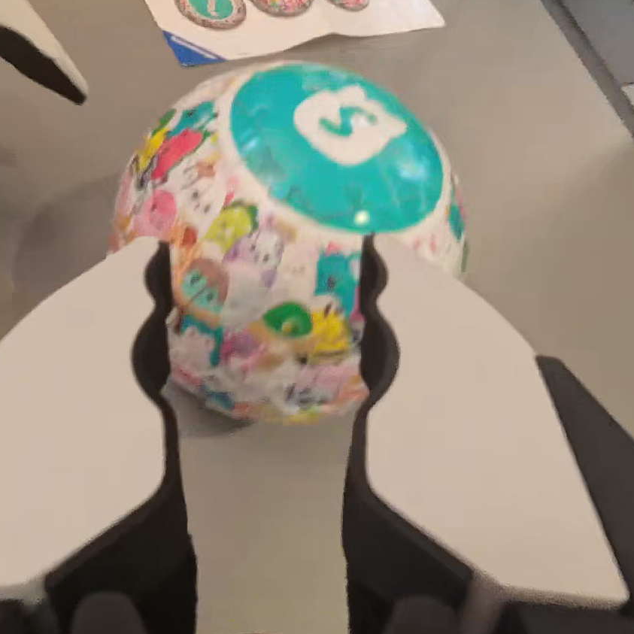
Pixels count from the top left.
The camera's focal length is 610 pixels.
<question>Camera-to-point (572, 571) range? In centimeters, please. Leave out the unit.</question>
<answer>6.7</answer>
<question>distance camera point (289, 332)
In centimeters, please. Leave out the unit.</question>
<answer>17.3</answer>
<question>Does point (407, 502) or point (445, 212) sit farther from the camera?</question>
<answer>point (445, 212)</answer>
<question>Find the depth of point (119, 509). In centimeters, please. Leave out the unit.</question>
<answer>6.9</answer>
<question>Which object, point (480, 526) or point (40, 297), has more distance to the camera?</question>
<answer>point (40, 297)</answer>
